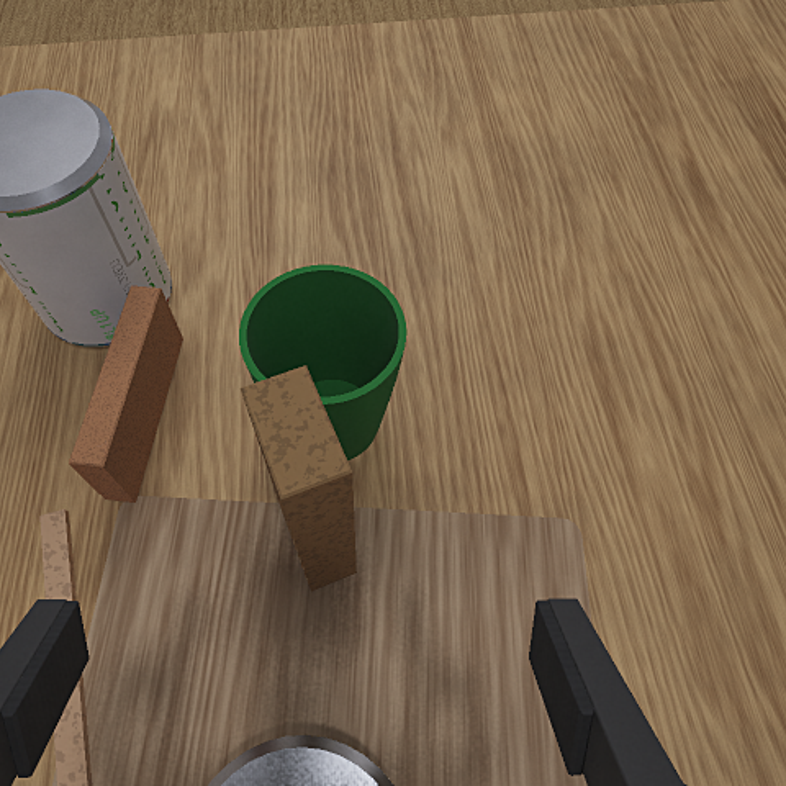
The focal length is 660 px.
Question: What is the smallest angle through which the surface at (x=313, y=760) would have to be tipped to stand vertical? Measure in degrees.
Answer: Approx. 90 degrees

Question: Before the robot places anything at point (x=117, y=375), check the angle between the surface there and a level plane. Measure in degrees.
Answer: Approx. 0 degrees

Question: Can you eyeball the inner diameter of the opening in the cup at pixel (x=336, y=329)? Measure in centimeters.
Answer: Approx. 6.2 centimeters

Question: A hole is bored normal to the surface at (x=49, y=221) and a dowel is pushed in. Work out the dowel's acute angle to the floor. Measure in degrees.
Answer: Approx. 0 degrees

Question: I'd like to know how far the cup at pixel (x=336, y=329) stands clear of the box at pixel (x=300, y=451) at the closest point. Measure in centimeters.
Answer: Approx. 0.8 centimeters

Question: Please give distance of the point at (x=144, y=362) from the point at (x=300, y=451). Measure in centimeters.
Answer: Approx. 14.6 centimeters

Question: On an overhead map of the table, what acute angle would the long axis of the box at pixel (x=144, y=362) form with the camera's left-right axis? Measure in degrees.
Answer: Approx. 85 degrees

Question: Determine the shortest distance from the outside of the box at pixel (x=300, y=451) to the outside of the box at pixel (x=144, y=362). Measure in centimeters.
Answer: Approx. 7.1 centimeters

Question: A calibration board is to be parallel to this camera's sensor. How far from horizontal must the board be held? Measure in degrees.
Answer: Approx. 29 degrees

